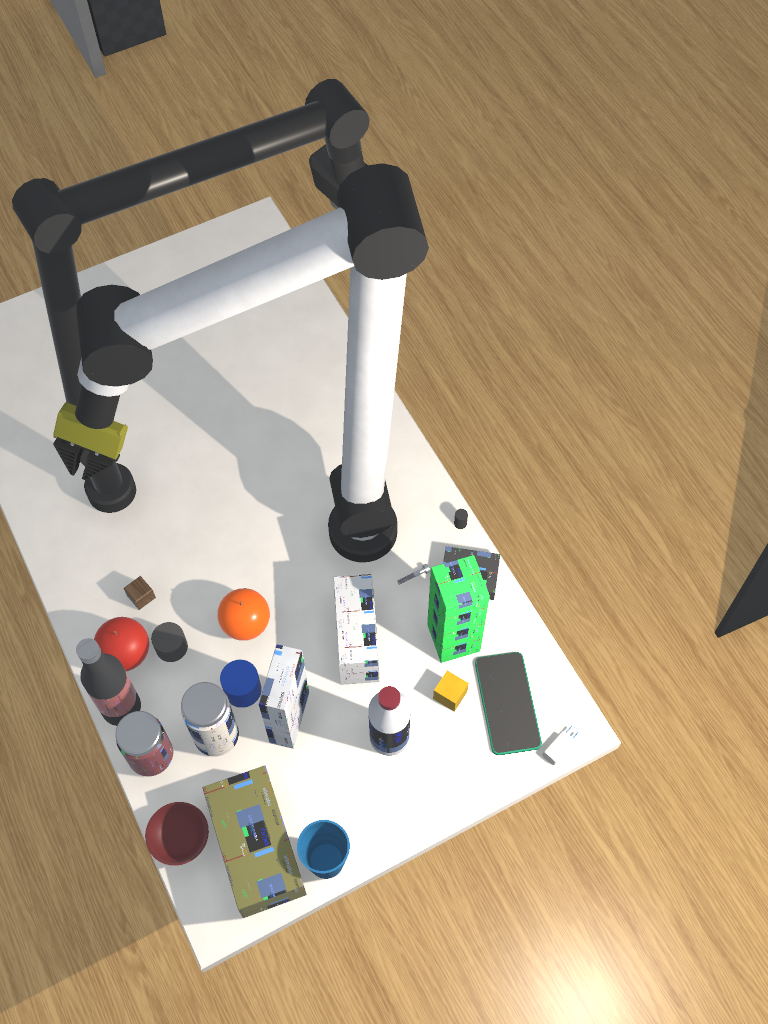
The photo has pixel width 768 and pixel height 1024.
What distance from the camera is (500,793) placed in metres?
1.765

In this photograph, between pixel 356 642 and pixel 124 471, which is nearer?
pixel 356 642

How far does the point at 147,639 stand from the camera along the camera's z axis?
1833mm

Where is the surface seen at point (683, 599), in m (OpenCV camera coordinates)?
(0.632, 0.185, 2.579)

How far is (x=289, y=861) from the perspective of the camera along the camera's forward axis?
1658 mm

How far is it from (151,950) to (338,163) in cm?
145.7

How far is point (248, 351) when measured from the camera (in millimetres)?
2138

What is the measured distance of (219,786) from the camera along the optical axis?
1707 millimetres

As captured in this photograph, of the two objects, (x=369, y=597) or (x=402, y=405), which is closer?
(x=369, y=597)

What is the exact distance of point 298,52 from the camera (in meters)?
3.366

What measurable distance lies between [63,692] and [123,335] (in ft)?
4.067

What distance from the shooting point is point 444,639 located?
1779 millimetres

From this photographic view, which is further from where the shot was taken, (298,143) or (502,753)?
(502,753)

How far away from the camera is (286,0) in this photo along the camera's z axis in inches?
136.46

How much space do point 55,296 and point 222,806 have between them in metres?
0.723

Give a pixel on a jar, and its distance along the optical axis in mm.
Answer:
[209,719], 1671 mm

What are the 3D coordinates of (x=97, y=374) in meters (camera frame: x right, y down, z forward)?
(-0.346, -0.166, 1.478)

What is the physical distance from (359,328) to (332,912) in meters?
1.270
